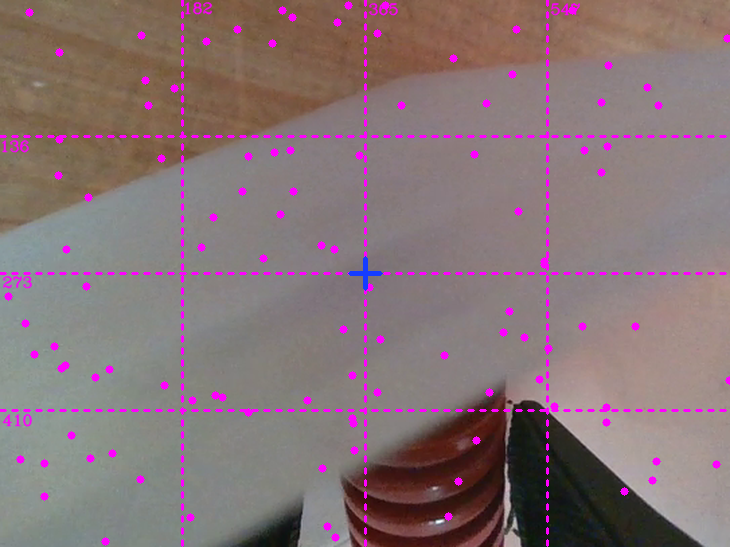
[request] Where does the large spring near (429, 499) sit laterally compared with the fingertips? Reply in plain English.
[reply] 3 mm right to line up with the large spring near (429, 499).
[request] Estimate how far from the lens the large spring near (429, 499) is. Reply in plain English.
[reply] Roughly 84 mm from the viewpoint.
